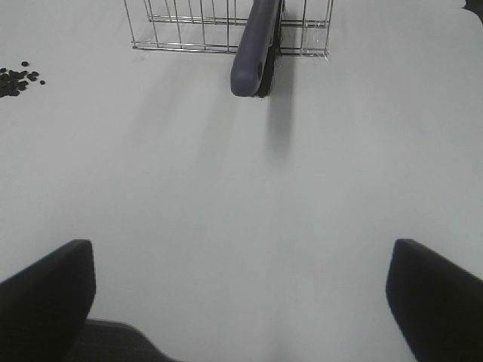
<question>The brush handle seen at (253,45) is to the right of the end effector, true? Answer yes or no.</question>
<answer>yes</answer>
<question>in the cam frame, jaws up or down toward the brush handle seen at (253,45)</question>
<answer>up</answer>
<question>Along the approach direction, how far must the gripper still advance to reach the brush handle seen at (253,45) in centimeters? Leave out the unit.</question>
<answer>27.0</answer>
